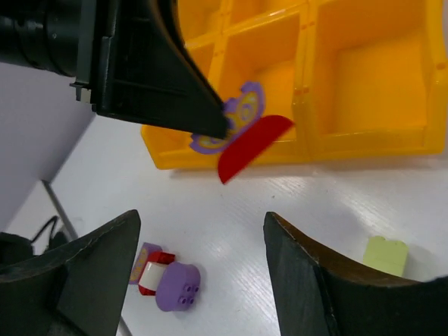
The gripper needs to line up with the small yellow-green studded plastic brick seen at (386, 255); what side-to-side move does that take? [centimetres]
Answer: right: 15.9
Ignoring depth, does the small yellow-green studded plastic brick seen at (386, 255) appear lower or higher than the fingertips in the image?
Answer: lower
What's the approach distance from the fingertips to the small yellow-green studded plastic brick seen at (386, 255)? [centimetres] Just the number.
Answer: 3.5
